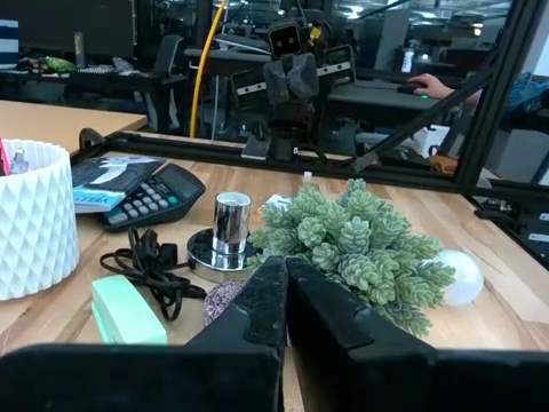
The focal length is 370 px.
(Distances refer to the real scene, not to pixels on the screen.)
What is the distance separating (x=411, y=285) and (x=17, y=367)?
246 mm

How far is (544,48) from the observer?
2620 millimetres

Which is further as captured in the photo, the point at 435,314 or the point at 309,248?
the point at 435,314

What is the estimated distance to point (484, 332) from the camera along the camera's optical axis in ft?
1.180

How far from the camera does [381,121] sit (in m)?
1.111

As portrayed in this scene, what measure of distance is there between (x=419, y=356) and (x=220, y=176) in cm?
65.0

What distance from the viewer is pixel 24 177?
28.8 cm

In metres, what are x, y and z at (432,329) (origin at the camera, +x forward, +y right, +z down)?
(0.364, 0.149, 0.117)

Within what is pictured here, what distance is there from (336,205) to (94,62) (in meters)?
2.968

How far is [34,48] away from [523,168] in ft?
9.666

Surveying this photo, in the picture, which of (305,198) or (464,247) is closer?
(305,198)

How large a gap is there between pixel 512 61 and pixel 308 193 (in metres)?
0.578

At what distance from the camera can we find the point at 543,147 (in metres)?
1.285

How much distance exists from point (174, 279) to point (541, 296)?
1.341ft

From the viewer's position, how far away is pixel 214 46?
1218 millimetres

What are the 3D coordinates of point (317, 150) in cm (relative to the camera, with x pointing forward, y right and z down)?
(78.8, 8.7, -11.6)

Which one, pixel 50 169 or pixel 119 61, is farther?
pixel 119 61

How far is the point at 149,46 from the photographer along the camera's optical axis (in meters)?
2.925

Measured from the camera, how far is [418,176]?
0.760m

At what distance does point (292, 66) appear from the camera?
1.762ft

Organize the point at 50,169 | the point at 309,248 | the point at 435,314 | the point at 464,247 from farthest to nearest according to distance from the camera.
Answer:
the point at 464,247
the point at 435,314
the point at 50,169
the point at 309,248

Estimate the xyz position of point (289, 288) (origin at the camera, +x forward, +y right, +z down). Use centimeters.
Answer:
(8.7, 0.3, 1.9)

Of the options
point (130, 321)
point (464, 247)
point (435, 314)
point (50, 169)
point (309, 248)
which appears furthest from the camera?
point (464, 247)
